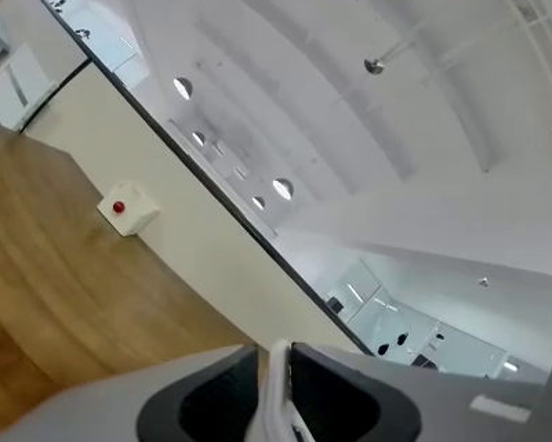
Q1. depth from camera for the spot at pixel (367, 142)
Spell it out.
A1. three hundred thirty-six centimetres

Q2. I want to know how far the spot at pixel (358, 138) is from the camera. Spell it out.
A2. three hundred forty-five centimetres

Q3. depth of the spot at pixel (330, 194)
Spell it out.
A3. four hundred sixty-four centimetres

Q4. Estimate the distance from the camera to the spot at pixel (356, 181). Spell it out.
A4. four hundred ten centimetres

Q5. How much farther away does the spot at pixel (222, 91) sit than the spot at pixel (399, 165)? Spell it out.
A5. one hundred five centimetres

Q6. Between the spot at pixel (330, 194) and the spot at pixel (367, 142), what's the distance? Spell it out.
A6. one hundred fifty-two centimetres

